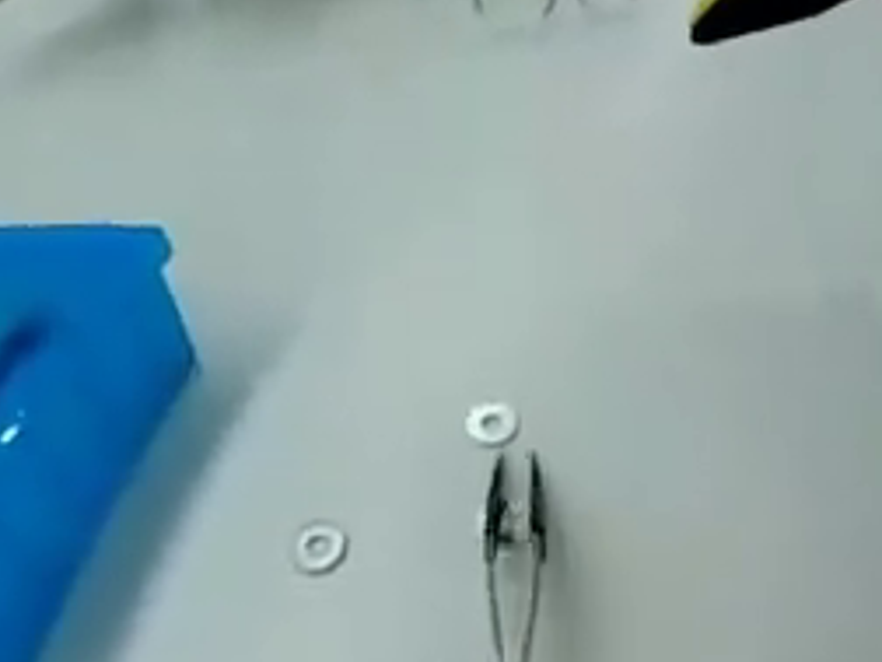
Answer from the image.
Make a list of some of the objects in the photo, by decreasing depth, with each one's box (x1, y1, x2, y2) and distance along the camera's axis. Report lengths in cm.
1. metal washer: [466, 403, 518, 448], 22.7 cm
2. metal washer: [294, 522, 350, 574], 20.0 cm

